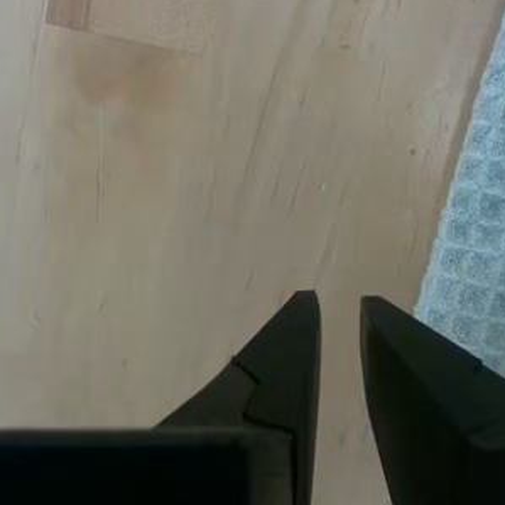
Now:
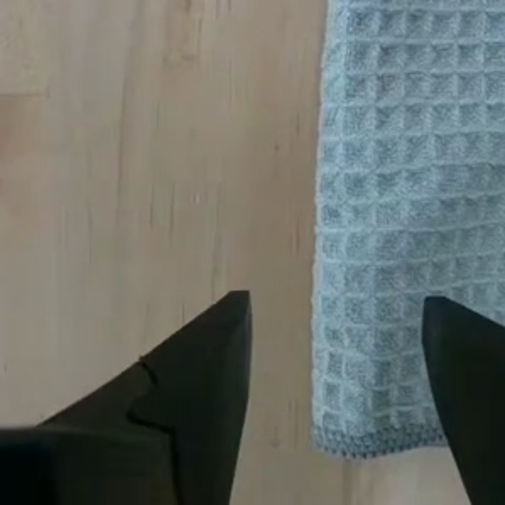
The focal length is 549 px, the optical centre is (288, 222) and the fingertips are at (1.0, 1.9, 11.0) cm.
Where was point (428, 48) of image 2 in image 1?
out of view
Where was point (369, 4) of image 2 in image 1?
out of view
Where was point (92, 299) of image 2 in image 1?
[198, 260]
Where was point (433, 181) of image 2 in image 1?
out of view
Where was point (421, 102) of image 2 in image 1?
out of view
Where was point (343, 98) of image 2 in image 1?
[499, 119]
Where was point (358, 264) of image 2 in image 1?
[478, 285]
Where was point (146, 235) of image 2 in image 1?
[264, 209]
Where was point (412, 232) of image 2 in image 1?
out of view
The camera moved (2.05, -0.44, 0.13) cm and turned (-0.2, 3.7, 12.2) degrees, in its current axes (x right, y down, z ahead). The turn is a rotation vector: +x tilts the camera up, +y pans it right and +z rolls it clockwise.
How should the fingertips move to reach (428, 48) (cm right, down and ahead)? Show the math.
In image 1: out of view, so can't triangulate
Depth by eye ≈ 12.3 cm
Right of the camera = (x - centre x) · depth / focal length = (428 - 288) · 12.3 / 549 = 3.1 cm
Down from the camera = (y - centre y) · depth / focal length = (48 - 222) · 12.3 / 549 = -3.9 cm
From the fingertips = (right, down, depth) - fingertips = (3.1, -3.9, 12.3) - (1.0, 1.9, 11.0) = (2.1, -5.8, 1.3) cm
If I closed now, would that point be between the fingertips? no
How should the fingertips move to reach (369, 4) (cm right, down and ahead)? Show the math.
In image 1: out of view, so can't triangulate
Depth by eye ≈ 11.9 cm
Right of the camera = (x - centre x) · depth / focal length = (369 - 288) · 11.9 / 549 = 1.8 cm
Down from the camera = (y - centre y) · depth / focal length = (4 - 222) · 11.9 / 549 = -4.7 cm
From the fingertips = (right, down, depth) - fingertips = (1.8, -4.7, 11.9) - (1.0, 1.9, 11.0) = (0.8, -6.6, 0.9) cm
If I closed now, would that point be between the fingertips? no
